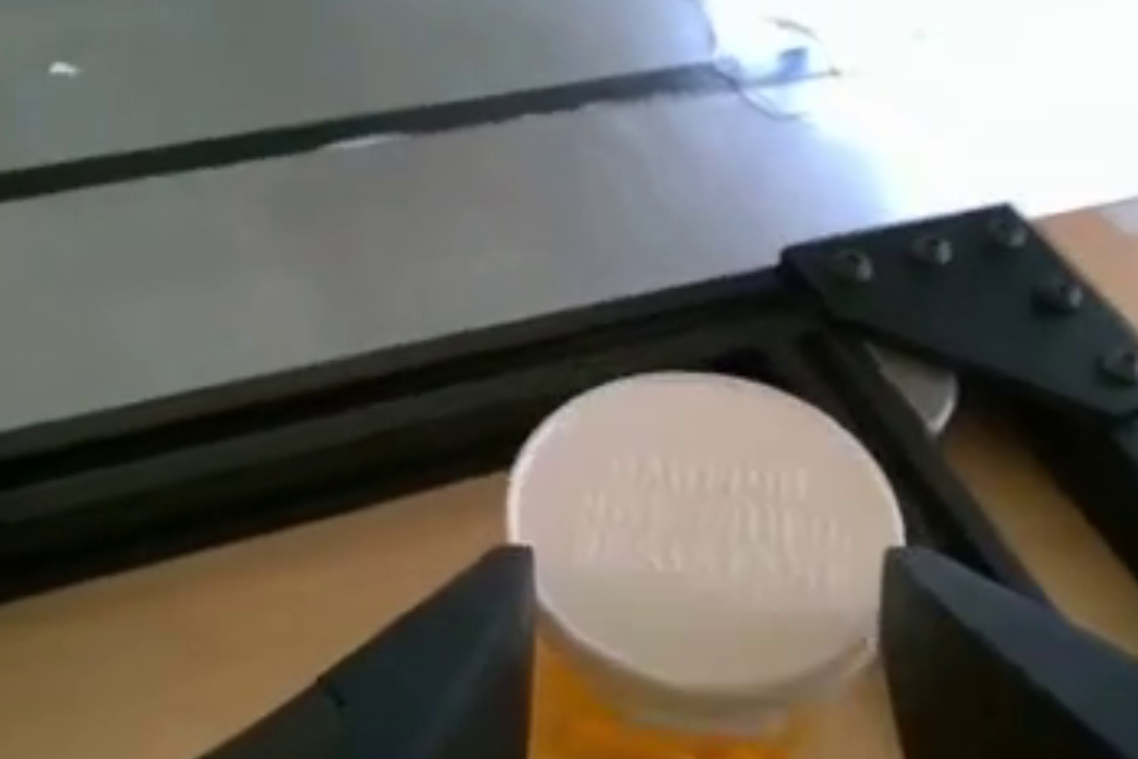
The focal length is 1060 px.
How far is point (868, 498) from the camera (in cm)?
11.3
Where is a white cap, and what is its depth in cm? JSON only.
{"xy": [701, 498], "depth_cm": 11.3}
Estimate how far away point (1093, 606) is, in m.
0.20
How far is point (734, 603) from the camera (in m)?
0.10
